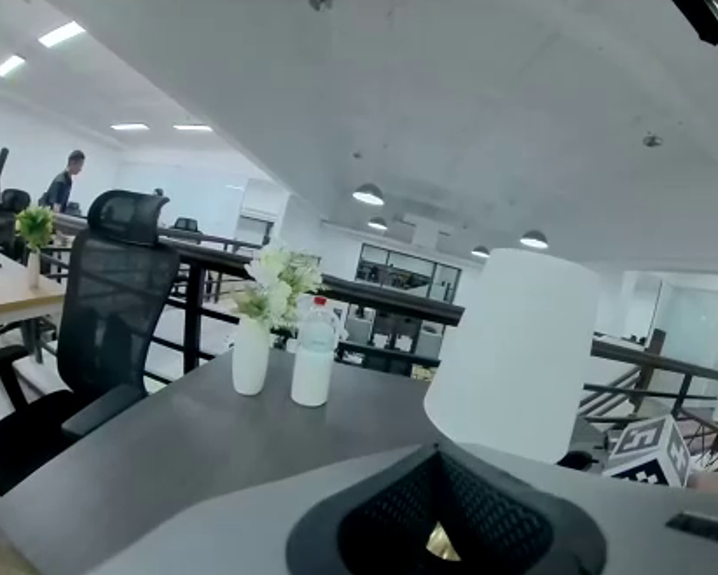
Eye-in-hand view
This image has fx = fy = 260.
The distance between the lens and the spot at pixel (x=652, y=261) is 2.21 meters.
Seen from the camera, of the spot at pixel (x=233, y=103) and the shade at (x=517, y=353) the further one is the spot at pixel (x=233, y=103).
Between the spot at pixel (x=554, y=385) and the spot at pixel (x=631, y=200), the nearer to the camera turns out to be the spot at pixel (x=554, y=385).
In the real scene, the shade at (x=517, y=353) and the spot at pixel (x=428, y=98) are separated by 3.73 meters, point to point.
